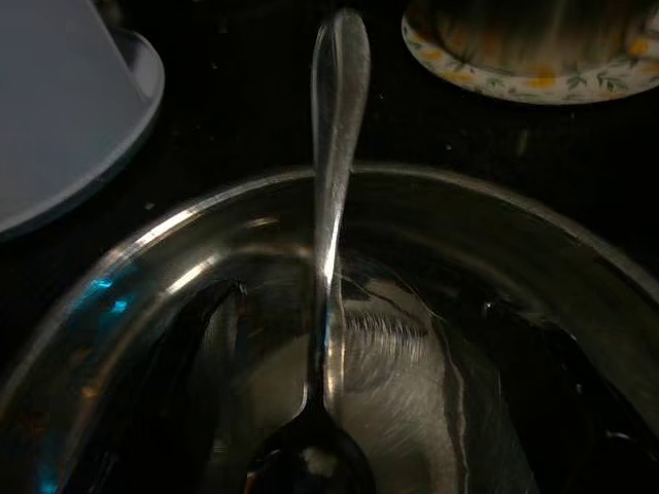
Operator: Who's closer to the camera, the spot at (501, 278) or the spoon located at (333, 207)?
Robot: The spoon located at (333, 207)
Operator: the depth at the spot at (571, 300)?
Robot: 11.8 centimeters
Operator: Say the depth of the spot at (508, 168).
Robot: 20.5 centimeters
Operator: How far into the scene is the spot at (361, 313), counting from the camera?
Robot: 13.9 centimeters
Operator: The spot at (540, 338) — depth?
Robot: 8.2 centimeters
Operator: camera to the spot at (434, 375) distance pls
Robot: 11.9 centimeters
Operator: What distance separates the spot at (138, 328) from the camera?
Robot: 12.8 centimeters
